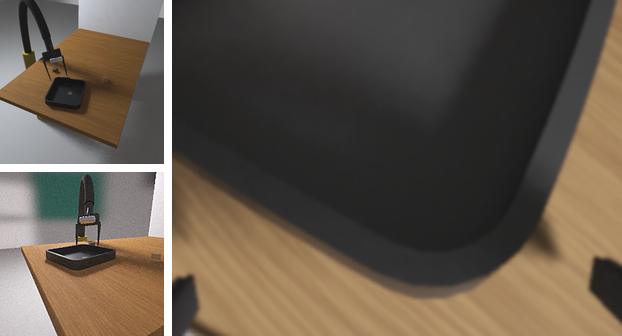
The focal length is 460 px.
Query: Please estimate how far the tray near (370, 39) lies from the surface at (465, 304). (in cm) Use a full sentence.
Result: A straight line from the tray near (370, 39) to the surface at (465, 304) would be 9.1 centimeters long.
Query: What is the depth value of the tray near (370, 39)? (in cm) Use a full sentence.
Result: From the viewpoint of this photo, the tray near (370, 39) is 15.2 centimeters away.
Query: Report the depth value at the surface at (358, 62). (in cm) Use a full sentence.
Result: The distance from the camera to the surface at (358, 62) is 14.8 centimeters.
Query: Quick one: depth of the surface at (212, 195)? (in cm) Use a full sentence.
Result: Along the camera's viewing axis, the surface at (212, 195) is 13.6 centimeters out.
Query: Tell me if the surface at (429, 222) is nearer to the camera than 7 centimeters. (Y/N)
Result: N
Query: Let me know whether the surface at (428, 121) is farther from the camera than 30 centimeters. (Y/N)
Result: N
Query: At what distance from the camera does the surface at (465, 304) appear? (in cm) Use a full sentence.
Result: The distance between the lens and the surface at (465, 304) is 12.2 centimeters.
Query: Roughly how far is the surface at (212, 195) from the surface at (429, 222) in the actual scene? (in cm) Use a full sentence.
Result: The estimated distance from the surface at (429, 222) to the surface at (212, 195) is 6.8 centimeters.
